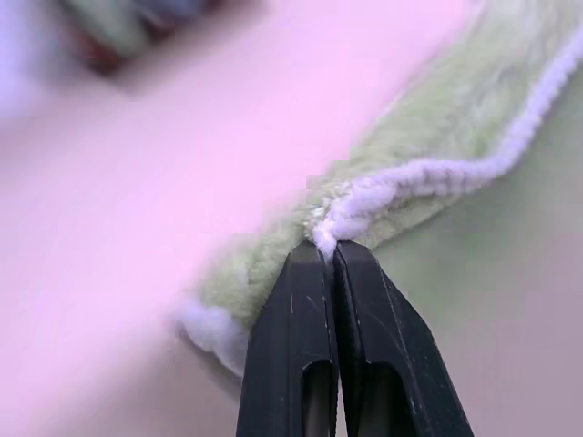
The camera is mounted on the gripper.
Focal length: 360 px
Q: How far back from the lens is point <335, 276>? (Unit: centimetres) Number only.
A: 8.0
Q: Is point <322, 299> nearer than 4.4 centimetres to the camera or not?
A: no
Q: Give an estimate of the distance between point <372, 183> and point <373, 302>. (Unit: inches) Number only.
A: 1.6
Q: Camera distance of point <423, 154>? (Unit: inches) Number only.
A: 4.6
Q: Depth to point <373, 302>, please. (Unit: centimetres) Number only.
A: 6.8
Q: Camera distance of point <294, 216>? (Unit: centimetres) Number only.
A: 9.7
